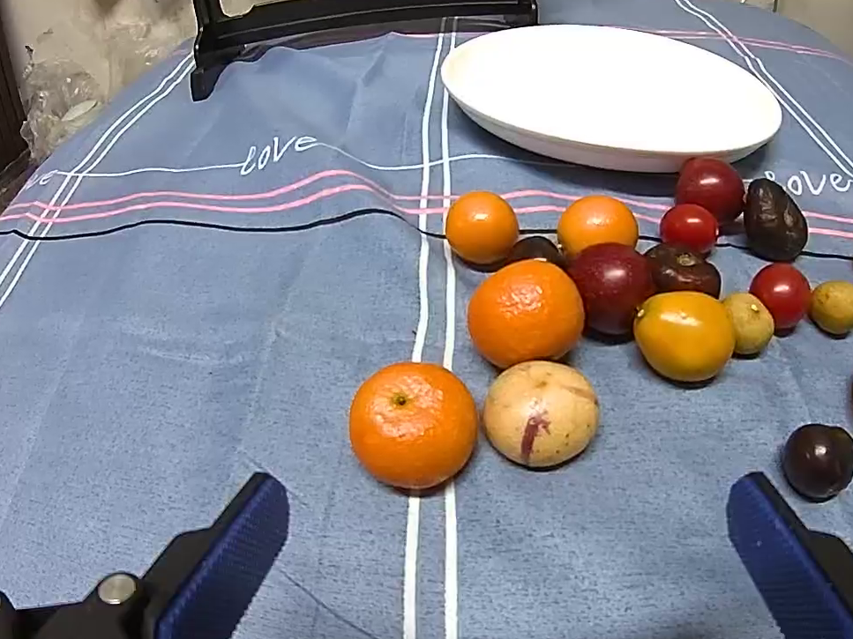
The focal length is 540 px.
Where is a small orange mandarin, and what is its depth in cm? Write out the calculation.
Pixel: (409, 416)
Edges: (348, 426), (476, 426)
Apparent size = 476 − 348 = 128 px
Real size ≈ 4.3 cm
Distance = focal length × real size ÷ apparent size = 540 × 4.3 ÷ 128 = 18.1 cm
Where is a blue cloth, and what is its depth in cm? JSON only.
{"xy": [81, 400], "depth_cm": 20.0}
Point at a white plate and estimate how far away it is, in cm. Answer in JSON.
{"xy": [581, 93], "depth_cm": 40.2}
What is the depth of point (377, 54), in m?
0.47
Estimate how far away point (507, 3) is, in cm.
49.8
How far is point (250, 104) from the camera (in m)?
0.41
